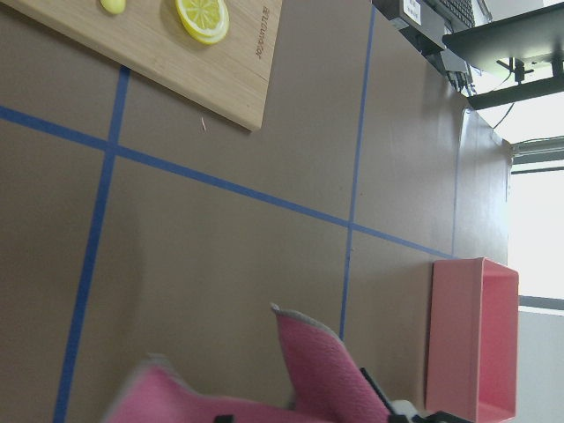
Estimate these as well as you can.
How far away does the spot at pixel (103,248) sit from the point where this was shot, in inches? Answer in a sentence.
=> The distance from the camera to the spot at pixel (103,248) is 15.0 inches.
Estimate the distance from the camera to the spot at pixel (503,325). (in inches) Answer in a sentence.
=> From the lens, the spot at pixel (503,325) is about 37.3 inches away.
How far is the spot at pixel (25,94) from where the picture was taken, in inches? Answer in a sentence.
=> Along the camera's viewing axis, the spot at pixel (25,94) is 13.4 inches out.
Which sits in front relative to the camera, the spot at pixel (398,243) or the spot at pixel (112,23)? Answer in a sentence.
=> Of the spot at pixel (112,23) and the spot at pixel (398,243), the one nearer the lens is the spot at pixel (112,23).
depth from camera for the spot at pixel (242,308)
(in inches) Answer in a sentence.
=> The z-distance from the camera to the spot at pixel (242,308) is 19.4 inches.
Report the point-to-point distance between the spot at pixel (398,243) and the spot at pixel (112,23). (in inches) Answer in a sentence.
=> In the real scene, the spot at pixel (398,243) and the spot at pixel (112,23) are separated by 23.0 inches, point to point.
